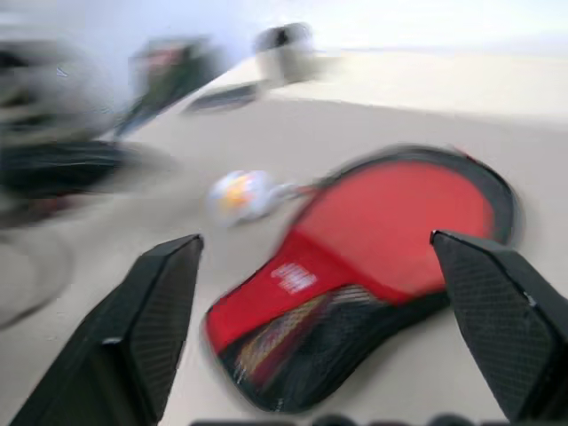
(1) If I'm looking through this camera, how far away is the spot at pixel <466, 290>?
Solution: The camera is 8.7cm from the spot at pixel <466, 290>.
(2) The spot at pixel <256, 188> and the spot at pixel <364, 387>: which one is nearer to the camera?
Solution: The spot at pixel <364, 387> is closest.
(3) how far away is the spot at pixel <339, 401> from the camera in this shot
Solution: About 21.6cm.
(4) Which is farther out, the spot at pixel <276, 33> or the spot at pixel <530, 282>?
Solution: The spot at pixel <276, 33> sits farther back.
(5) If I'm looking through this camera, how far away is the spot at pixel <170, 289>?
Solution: The spot at pixel <170, 289> sits about 7.7cm away.
